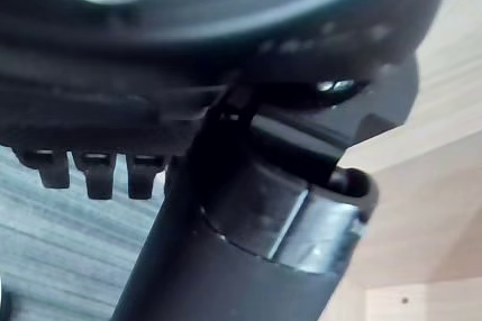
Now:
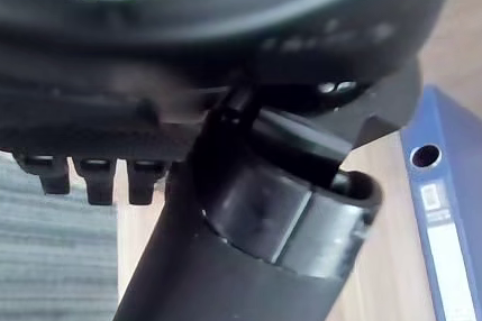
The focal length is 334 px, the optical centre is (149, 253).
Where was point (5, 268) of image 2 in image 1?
[92, 264]
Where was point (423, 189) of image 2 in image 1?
out of view
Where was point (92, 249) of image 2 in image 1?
hidden
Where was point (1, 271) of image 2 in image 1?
[89, 266]
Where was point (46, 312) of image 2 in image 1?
out of view
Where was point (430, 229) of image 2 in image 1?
out of view
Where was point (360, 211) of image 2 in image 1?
on the gripper
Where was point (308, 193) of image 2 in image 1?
on the gripper
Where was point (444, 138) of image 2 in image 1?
out of view
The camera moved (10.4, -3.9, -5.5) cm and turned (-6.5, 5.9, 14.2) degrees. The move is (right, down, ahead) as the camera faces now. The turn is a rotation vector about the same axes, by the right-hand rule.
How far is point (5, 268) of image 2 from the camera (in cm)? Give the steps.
Match in image 1: (92, 264)
Lens distortion: small
Without the rotation = (92, 264) rotated by (6.5, -5.9, -14.2) degrees = (56, 245)
Disparity in x = 56 − 5 = 51 px
Pixels from centre = 56 − 149 = -93 px
Depth = (focal length × move right − pixels from centre × move ahead) / disparity = (334 × 10.4 − (-93) × (-5.5)) / 51 = (3473.6 − 511.5) / 51 = 2962.1 / 51 = 58.1 cm
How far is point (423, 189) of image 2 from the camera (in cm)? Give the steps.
Match in image 1: out of view, so can't triangulate
Depth by eye ≈ 34.2 cm
